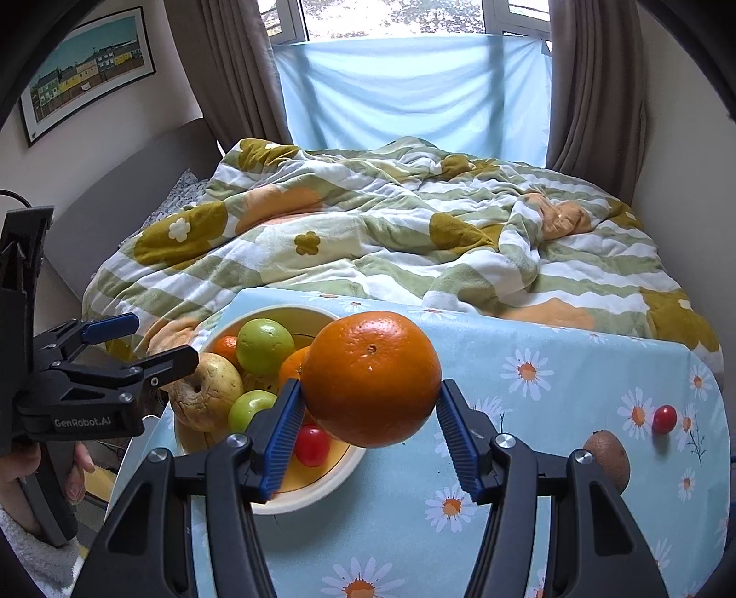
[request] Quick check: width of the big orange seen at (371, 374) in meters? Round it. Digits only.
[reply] 0.05
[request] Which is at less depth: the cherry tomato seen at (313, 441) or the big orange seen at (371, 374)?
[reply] big orange
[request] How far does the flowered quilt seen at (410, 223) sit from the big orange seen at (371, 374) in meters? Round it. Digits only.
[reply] 0.61
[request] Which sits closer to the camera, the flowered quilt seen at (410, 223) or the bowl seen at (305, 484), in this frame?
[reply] bowl
